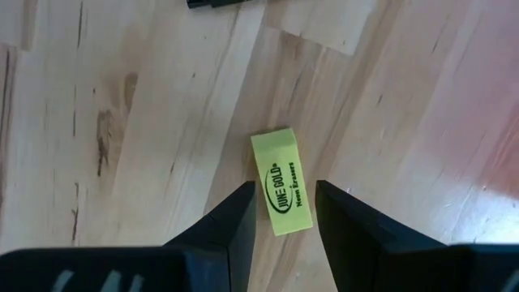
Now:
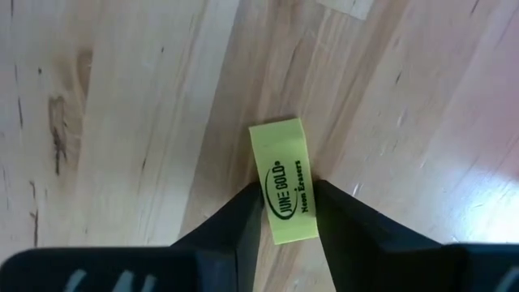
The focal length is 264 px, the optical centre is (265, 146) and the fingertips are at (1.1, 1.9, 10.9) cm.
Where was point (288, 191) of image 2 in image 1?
[284, 189]
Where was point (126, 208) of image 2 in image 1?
[154, 205]
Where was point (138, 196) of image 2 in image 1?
[165, 195]
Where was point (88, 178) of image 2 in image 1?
[124, 179]
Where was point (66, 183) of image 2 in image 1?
[105, 184]
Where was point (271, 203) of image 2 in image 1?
[270, 199]
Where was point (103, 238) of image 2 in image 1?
[133, 231]
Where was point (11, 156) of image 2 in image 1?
[64, 160]
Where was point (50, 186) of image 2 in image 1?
[91, 187]
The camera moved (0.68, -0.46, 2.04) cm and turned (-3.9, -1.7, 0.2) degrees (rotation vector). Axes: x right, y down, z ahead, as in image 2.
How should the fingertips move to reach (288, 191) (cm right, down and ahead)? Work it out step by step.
Same point in image 1: (284, 189)
Lens distortion: small
Corrected for the turn = (284, 189) rotated by (3.9, 1.7, -0.2) degrees = (292, 171)
Disparity in y = 171 − 191 = -20 px
Pixels from centre = 171 − 146 = 25 px
Depth = (focal length × move down − pixels from centre × move ahead) ÷ disparity = (264 × (-0.46) − 25 × 2.04) ÷ (-20) = (-121.44 − 51) ÷ (-20) = -172.44 ÷ (-20) = 8.6 cm
Right of the camera = (x − centre x) × depth ÷ focal length = (288 − 265) × 8.6 ÷ 264 = 0.7 cm
Down from the camera = (y − centre y) × depth ÷ focal length = (191 − 146) × 8.6 ÷ 264 = 1.5 cm
Offset = (right, down, depth) − fingertips = (0.7, 1.5, 8.6) − (1.1, 1.9, 10.9) = (-0.4, -0.4, -2.3) cm
Would closing now pinch that exact spot? maybe
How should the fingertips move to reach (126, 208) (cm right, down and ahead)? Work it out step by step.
Same point in image 1: (154, 205)
Lens distortion: small
Corrected for the turn = (154, 205) rotated by (3.9, 1.7, -0.2) degrees = (165, 186)
Disparity in x = 165 − 126 = 39 px
Pixels from centre = 165 − 265 = -100 px
Depth = (focal length × move right − pixels from centre × move ahead) ÷ disparity = (264 × 0.68 − (-100) × 2.04) ÷ 39 = (179.52 − (-204)) ÷ 39 = 383.52 ÷ 39 = 9.8 cm
Right of the camera = (x − centre x) × depth ÷ focal length = (126 − 265) × 9.8 ÷ 264 = -5.2 cm
Down from the camera = (y − centre y) × depth ÷ focal length = (208 − 146) × 9.8 ÷ 264 = 2.3 cm
Offset = (right, down, depth) − fingertips = (-5.2, 2.3, 9.8) − (1.1, 1.9, 10.9) = (-6.3, 0.4, -1.1) cm
Would closing now pinch that exact spot? no
